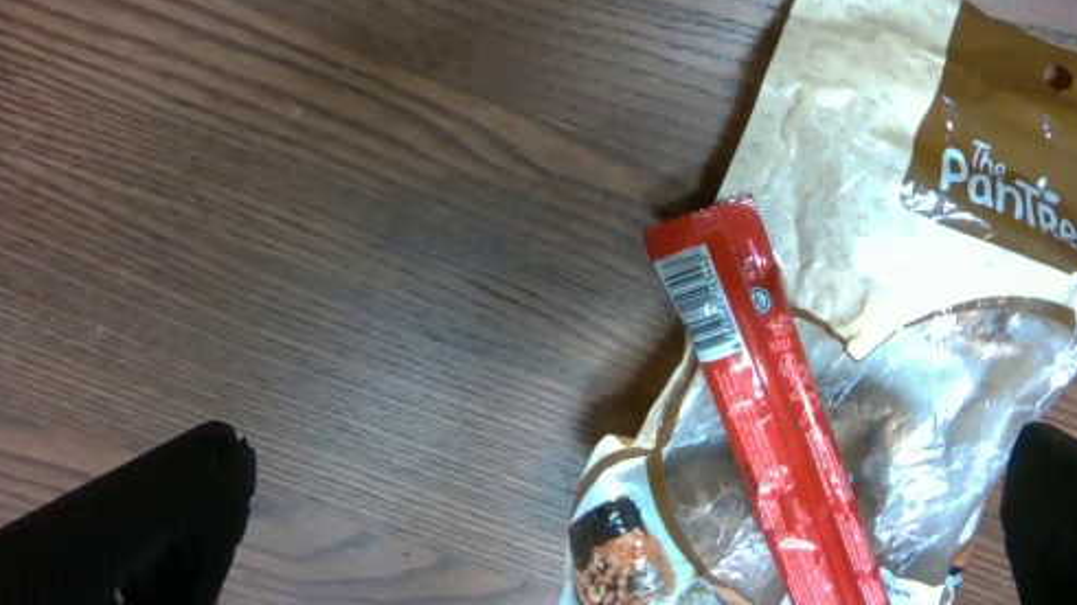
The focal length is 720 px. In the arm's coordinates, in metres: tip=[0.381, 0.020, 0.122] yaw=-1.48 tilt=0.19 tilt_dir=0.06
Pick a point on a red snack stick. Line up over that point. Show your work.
Red snack stick: pixel (711, 253)
Spot straight below the gripper: (609, 212)
Gap right in the image: about 0.029 m
Gap up in the image: about -0.006 m
Image right, in the arm's axes = (cos(yaw), sin(yaw)) = (cos(-1.48), sin(-1.48)) = (0.091, -0.996)
Image up, in the arm's axes = (-sin(yaw), cos(yaw)) = (0.996, 0.091)
Move = gap right * image right + gap up * image up = 0.029 * (0.091, -0.996) + (-0.006) * (0.996, 0.091) = (-0.003, -0.029) m
Target = tip + move = (0.381, 0.020) + (-0.003, -0.029) = (0.378, -0.009) m
Distance to move = sqrt((-0.003)^2 + (-0.029)^2) = 0.029 m
Already lined up (within 0.02 m)? 0.029 >= 0.02, so no
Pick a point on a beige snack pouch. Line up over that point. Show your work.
Beige snack pouch: pixel (1003, 198)
Spot straight below the gripper: (609, 212)
Gap right in the image: about 0.108 m
Gap up in the image: about 0.012 m
Image right, in the arm's axes = (cos(yaw), sin(yaw)) = (cos(-1.48), sin(-1.48)) = (0.091, -0.996)
Image up, in the arm's axes = (-sin(yaw), cos(yaw)) = (0.996, 0.091)
Move = gap right * image right + gap up * image up = 0.108 * (0.091, -0.996) + 0.012 * (0.996, 0.091) = (0.022, -0.106) m
Target = tip + move = (0.381, 0.020) + (0.022, -0.106) = (0.403, -0.086) m
Distance to move = sqrt(0.022^2 + (-0.106)^2) = 0.108 m
Already lined up (within 0.02 m)? 0.108 >= 0.02, so no
